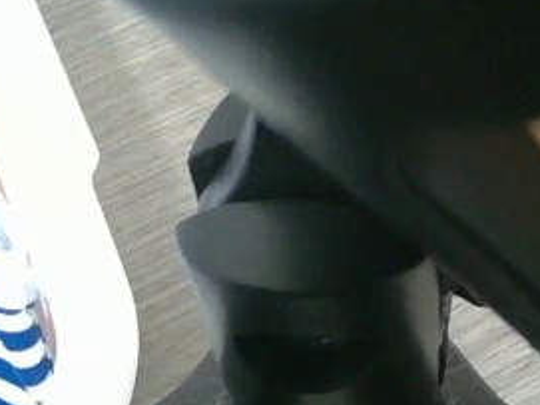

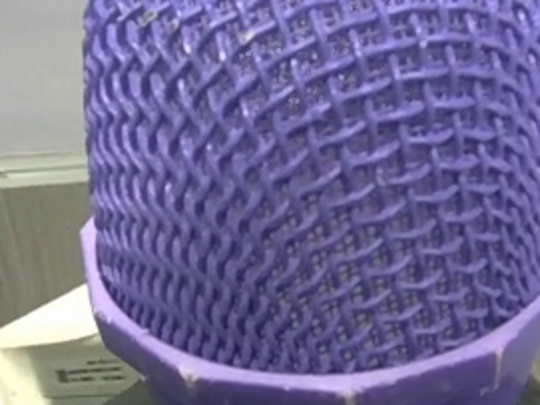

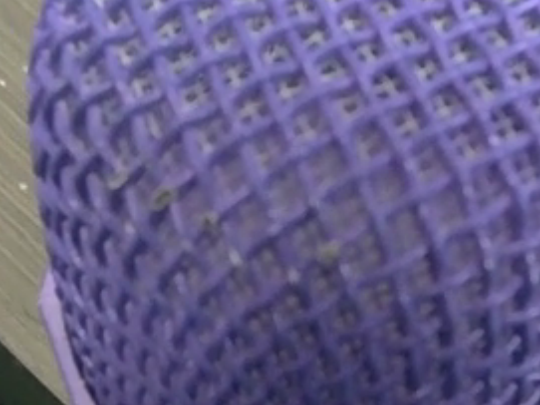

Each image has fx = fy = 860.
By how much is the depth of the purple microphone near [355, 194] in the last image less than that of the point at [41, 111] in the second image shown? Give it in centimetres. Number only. 66.3
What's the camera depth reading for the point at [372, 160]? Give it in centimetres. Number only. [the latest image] 6.2
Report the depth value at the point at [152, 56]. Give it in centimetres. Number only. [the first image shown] 31.4
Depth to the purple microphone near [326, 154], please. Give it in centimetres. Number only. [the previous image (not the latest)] 7.0
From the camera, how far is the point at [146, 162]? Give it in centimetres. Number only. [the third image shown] 6.5
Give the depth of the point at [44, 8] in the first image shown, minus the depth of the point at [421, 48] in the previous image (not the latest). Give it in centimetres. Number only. 25.7
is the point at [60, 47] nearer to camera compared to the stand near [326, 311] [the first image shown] No
